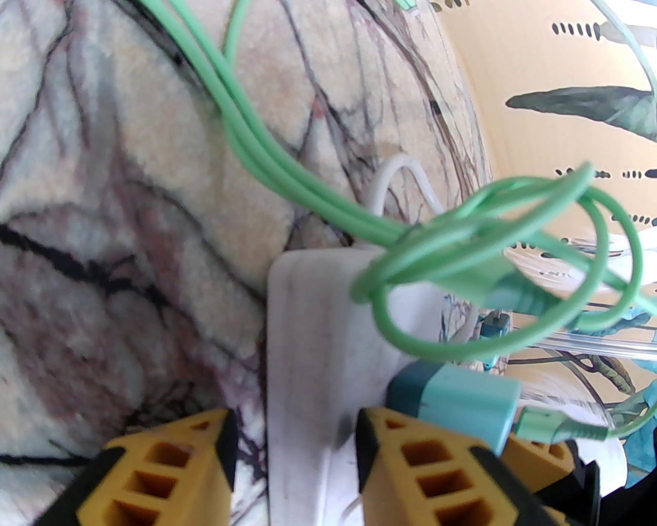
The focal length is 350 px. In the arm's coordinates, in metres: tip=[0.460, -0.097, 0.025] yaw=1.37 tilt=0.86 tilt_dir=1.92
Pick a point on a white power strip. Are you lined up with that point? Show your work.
White power strip: at (331, 365)
Where the gripper would land if lowered vertically: (248, 394)
Gap right in the image ≈ 0.007 m
Gap up in the image ≈ 0.017 m
Image right, in the arm's axes = (cos(yaw), sin(yaw)) = (cos(1.37), sin(1.37)) = (0.199, 0.980)
Image up, in the arm's axes = (-sin(yaw), cos(yaw)) = (-0.980, 0.199)
Move = gap right × image right + gap up × image up = 0.007 × (0.199, 0.980) + 0.017 × (-0.980, 0.199) = (-0.015, 0.010) m
Target = tip + move = (0.460, -0.097) + (-0.015, 0.010) = (0.445, -0.087) m
Distance to move = √((-0.015)² + 0.010²) = 0.018 m
Lined up (within 0.02 m)? 0.018 < 0.02, so yes
